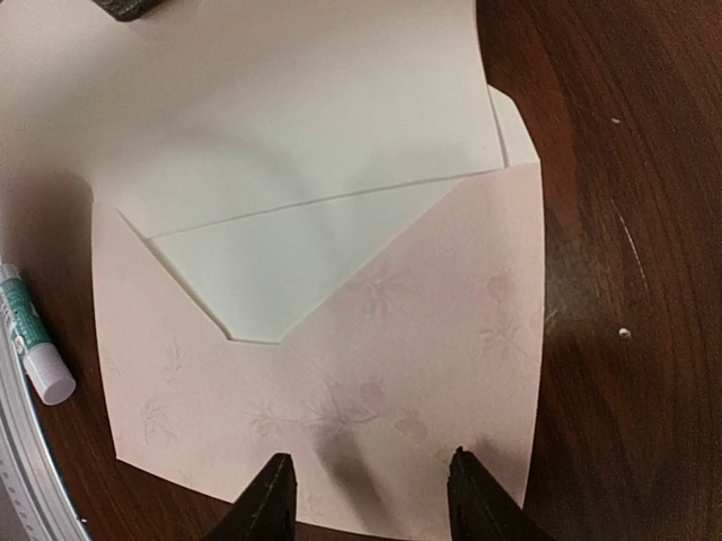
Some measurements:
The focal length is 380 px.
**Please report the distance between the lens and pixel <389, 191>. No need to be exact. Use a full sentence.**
The depth of pixel <389, 191> is 0.10 m.

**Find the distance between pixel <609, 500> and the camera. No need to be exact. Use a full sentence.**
The estimated depth of pixel <609, 500> from the camera is 0.08 m.

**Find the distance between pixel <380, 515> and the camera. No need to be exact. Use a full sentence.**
Relative to the camera, pixel <380, 515> sits at a depth of 0.10 m.

